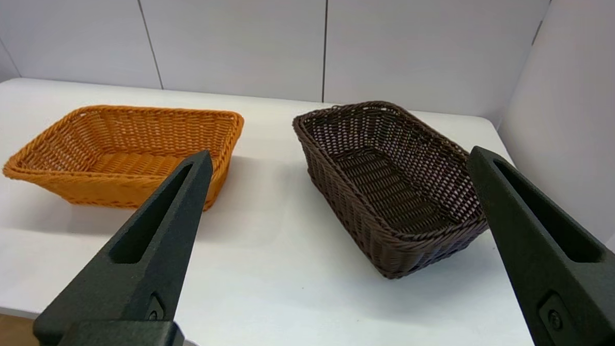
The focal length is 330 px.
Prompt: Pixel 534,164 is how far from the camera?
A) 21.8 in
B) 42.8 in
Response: A

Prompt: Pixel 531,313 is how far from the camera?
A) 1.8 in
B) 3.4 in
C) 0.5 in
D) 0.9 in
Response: B

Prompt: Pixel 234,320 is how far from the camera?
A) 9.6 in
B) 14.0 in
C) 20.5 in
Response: B

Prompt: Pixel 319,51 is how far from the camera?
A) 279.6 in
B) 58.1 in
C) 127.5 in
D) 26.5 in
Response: D

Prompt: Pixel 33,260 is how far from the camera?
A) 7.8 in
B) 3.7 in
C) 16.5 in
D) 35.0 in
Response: C

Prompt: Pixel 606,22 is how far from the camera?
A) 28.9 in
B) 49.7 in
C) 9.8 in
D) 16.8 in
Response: D

